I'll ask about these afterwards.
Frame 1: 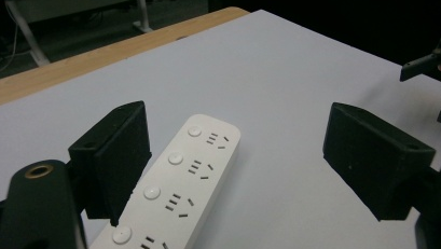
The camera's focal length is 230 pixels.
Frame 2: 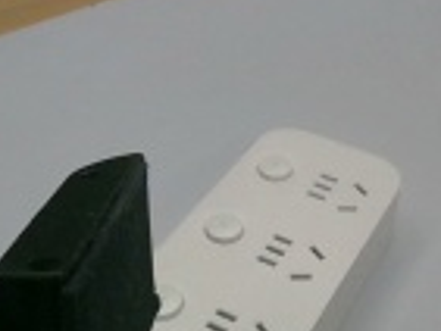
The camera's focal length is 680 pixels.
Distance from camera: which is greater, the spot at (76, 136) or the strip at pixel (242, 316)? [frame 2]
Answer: The spot at (76, 136)
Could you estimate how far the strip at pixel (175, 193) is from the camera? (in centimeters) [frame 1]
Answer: Approximately 21.5 cm
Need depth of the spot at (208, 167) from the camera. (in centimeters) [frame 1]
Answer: Approximately 23.8 cm
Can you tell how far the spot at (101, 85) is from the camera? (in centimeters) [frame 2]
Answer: Approximately 40.3 cm
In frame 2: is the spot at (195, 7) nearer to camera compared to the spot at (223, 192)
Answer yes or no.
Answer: No
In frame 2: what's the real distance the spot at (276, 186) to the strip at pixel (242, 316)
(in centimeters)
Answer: Approximately 7.1 cm
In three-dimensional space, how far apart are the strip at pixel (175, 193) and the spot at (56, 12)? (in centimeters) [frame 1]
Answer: Approximately 182.9 cm
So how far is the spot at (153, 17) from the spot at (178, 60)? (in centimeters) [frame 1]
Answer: Approximately 198.2 cm
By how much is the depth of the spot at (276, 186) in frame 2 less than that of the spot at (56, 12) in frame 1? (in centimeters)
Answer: 122.0 cm
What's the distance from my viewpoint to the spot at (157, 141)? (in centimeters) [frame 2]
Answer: Approximately 36.0 cm
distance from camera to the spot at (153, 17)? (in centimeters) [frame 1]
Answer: Approximately 213.4 cm
